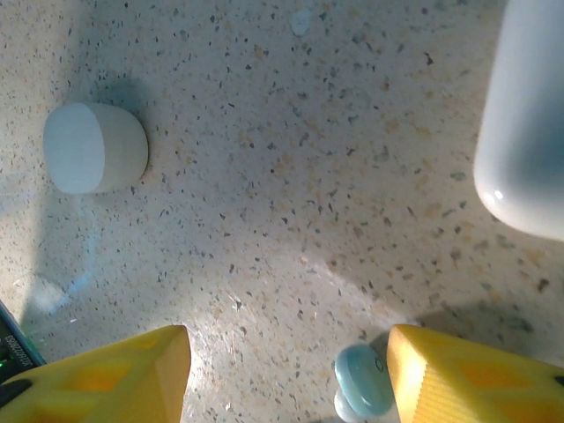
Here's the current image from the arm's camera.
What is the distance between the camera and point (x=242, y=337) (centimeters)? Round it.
About 15 centimeters.
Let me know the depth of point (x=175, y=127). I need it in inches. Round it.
About 6 inches.
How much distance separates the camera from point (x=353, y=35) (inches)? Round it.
About 4 inches.
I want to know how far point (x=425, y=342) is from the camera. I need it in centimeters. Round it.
About 8 centimeters.
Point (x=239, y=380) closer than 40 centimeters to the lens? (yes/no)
Yes.
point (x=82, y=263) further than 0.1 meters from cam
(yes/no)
Yes.
